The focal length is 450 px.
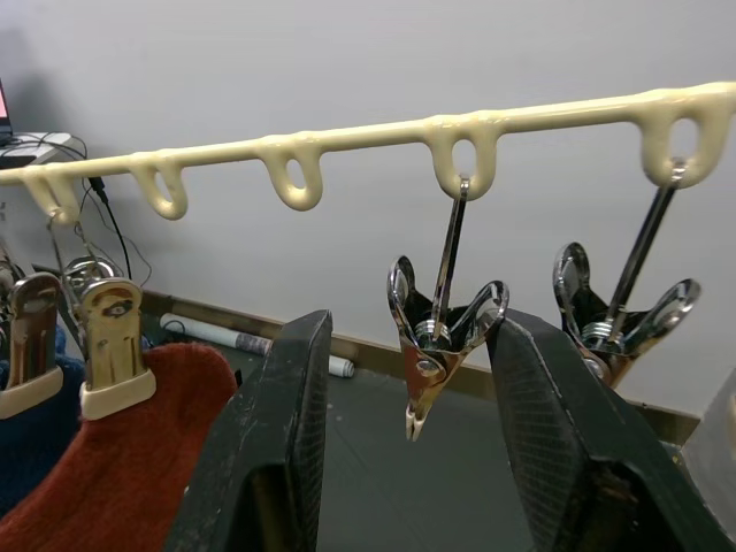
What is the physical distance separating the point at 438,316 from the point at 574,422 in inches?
2.15

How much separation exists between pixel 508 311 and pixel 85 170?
0.148 m

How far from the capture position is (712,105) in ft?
0.325

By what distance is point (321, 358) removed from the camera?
0.287 ft

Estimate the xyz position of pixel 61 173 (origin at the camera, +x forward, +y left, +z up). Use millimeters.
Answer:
(157, 109, 36)

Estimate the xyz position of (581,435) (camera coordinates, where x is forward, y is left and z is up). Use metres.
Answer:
(0.062, -0.030, -0.023)

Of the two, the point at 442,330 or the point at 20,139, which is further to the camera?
the point at 20,139

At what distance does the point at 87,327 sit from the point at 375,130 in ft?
0.351

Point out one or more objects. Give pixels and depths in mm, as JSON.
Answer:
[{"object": "empty clip", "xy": [443, 335], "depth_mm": 115}]

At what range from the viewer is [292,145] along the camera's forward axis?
0.429 ft

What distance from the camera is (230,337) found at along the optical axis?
113.5cm

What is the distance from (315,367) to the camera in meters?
0.081

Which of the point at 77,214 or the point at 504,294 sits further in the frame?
the point at 77,214

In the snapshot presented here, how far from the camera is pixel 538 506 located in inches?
2.83

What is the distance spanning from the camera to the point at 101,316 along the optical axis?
14.1cm

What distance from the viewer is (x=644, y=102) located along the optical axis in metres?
0.100

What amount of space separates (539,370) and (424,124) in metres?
0.071

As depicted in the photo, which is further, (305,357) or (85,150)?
(85,150)
